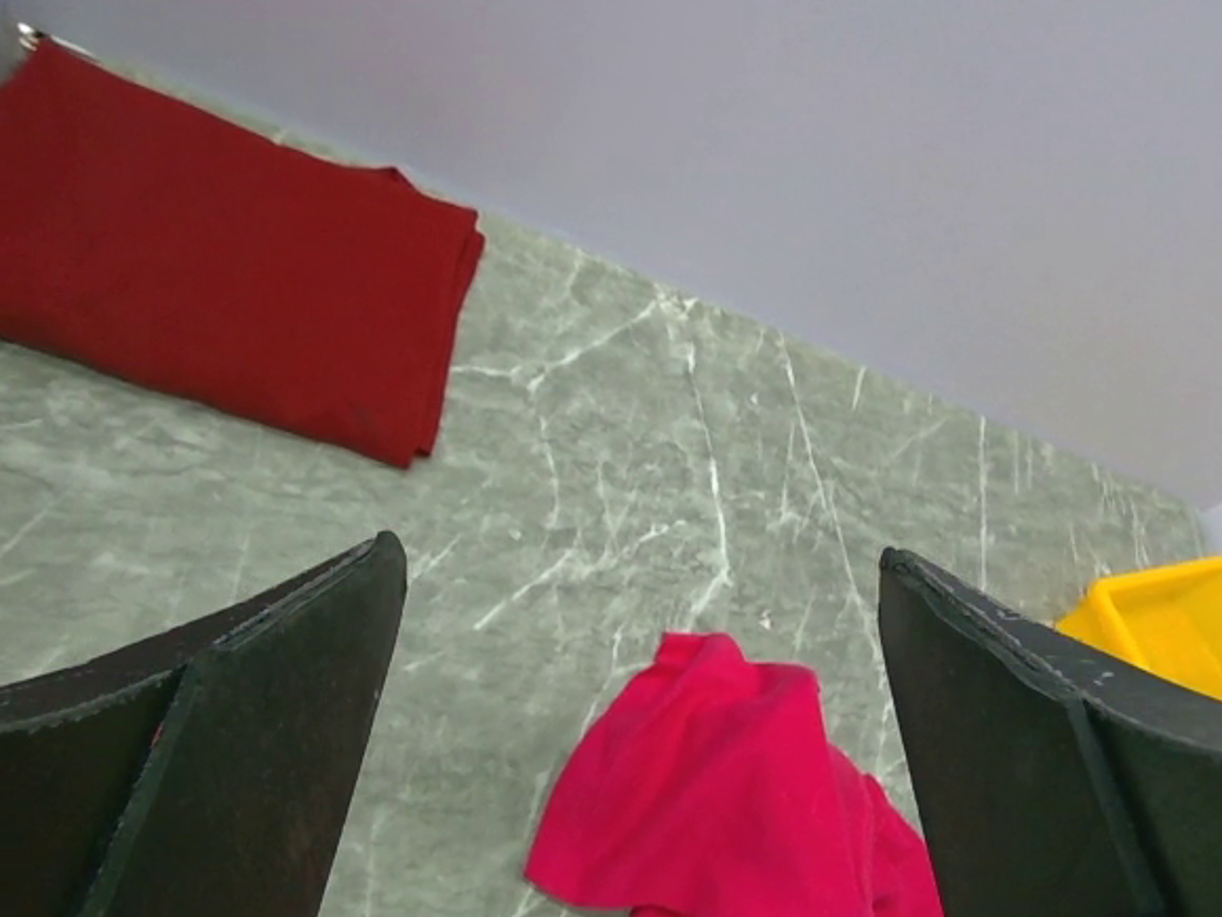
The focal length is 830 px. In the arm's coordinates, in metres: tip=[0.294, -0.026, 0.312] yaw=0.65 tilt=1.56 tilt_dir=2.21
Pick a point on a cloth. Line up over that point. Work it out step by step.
Cloth: at (264, 281)
Where the gripper would land: (334, 880)
Error right in the image ≈ -0.122 m
Error up in the image ≈ 0.297 m
Image right, in the arm's axes = (cos(yaw), sin(yaw)) = (cos(0.65), sin(0.65)) = (0.796, 0.605)
Image up, in the arm's axes = (-sin(yaw), cos(yaw)) = (-0.605, 0.796)
Move = error right × image right + error up × image up = -0.122 × (0.796, 0.605) + 0.297 × (-0.605, 0.796) = (-0.277, 0.163) m
Target = tip + move = (0.294, -0.026) + (-0.277, 0.163) = (0.017, 0.137) m
Distance to move = √((-0.277)² + 0.163²) = 0.321 m
Lined up already (within 0.02 m)? 0.321 ≥ 0.02, so no
